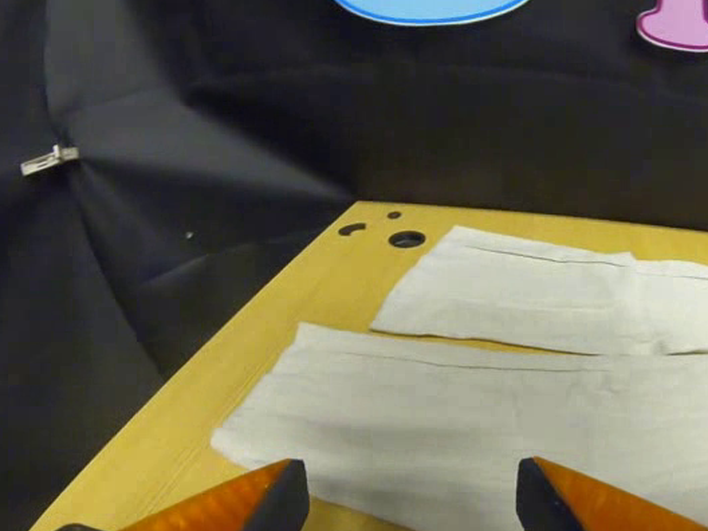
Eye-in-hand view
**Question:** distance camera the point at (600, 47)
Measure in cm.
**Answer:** ~39 cm

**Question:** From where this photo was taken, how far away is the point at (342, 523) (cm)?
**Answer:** ~24 cm

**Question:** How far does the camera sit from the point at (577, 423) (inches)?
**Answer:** ~11 in

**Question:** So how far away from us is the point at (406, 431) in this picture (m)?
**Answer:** ~0.30 m

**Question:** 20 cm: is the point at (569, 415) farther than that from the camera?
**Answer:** yes

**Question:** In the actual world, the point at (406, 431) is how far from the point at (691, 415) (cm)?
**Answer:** ~24 cm

